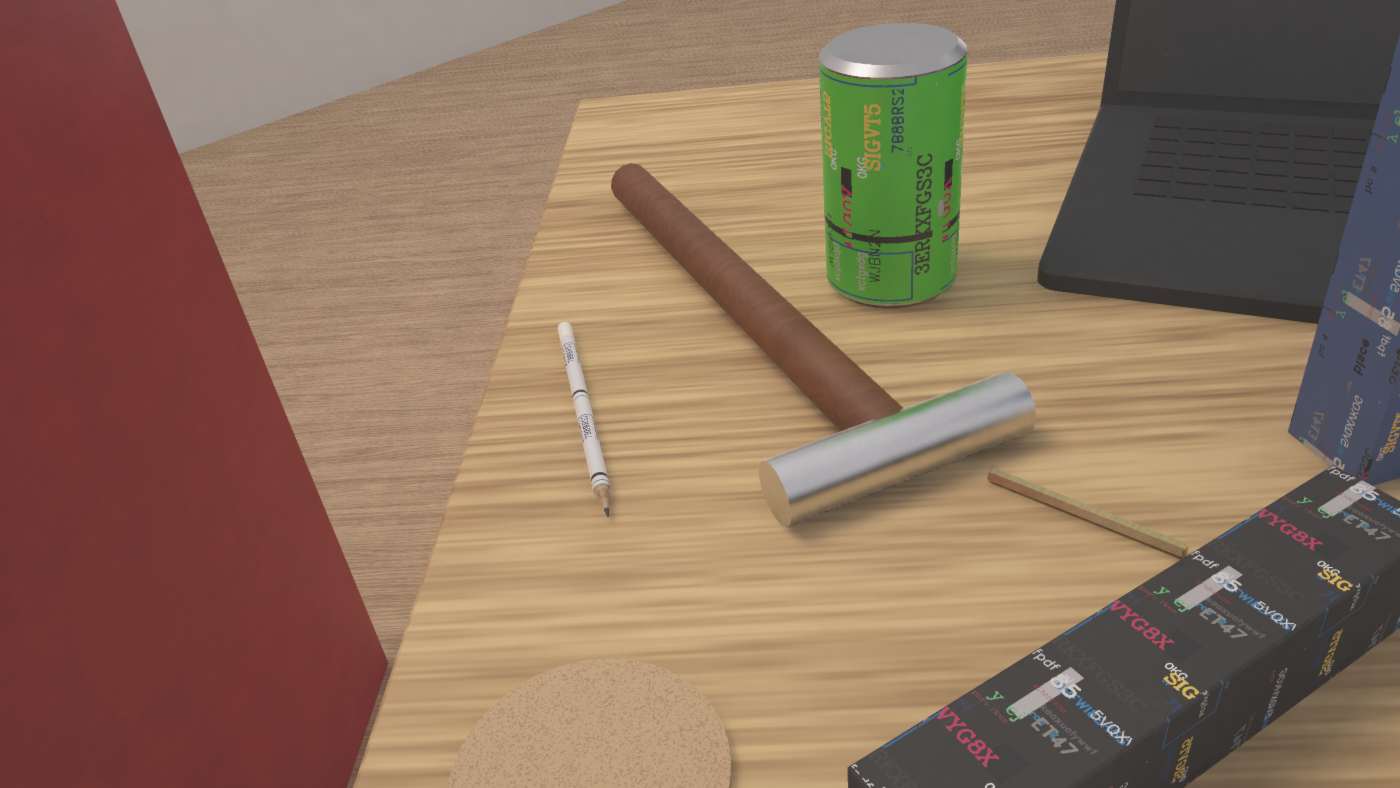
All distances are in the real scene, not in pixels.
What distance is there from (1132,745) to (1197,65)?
20.22 inches

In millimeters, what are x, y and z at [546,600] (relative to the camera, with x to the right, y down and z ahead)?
(-56, 75, 385)

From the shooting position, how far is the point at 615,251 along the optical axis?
602 millimetres

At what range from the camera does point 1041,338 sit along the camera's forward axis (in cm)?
48.8

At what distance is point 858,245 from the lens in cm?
50.4

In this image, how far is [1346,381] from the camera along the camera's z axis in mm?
381

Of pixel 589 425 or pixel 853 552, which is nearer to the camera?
pixel 853 552

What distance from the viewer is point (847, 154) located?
481 mm

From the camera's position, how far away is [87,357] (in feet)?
2.395

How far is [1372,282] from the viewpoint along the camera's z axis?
0.359 metres

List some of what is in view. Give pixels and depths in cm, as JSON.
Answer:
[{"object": "can", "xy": [892, 161], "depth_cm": 47.3}]

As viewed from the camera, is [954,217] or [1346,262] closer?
[1346,262]

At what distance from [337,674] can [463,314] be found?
89.0cm

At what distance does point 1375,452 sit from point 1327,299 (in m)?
0.057

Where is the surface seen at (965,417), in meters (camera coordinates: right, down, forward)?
(0.103, 0.009, 0.409)

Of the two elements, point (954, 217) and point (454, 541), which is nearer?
point (454, 541)

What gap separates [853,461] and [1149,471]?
0.385 ft

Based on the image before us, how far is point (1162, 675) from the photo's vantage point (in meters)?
0.280
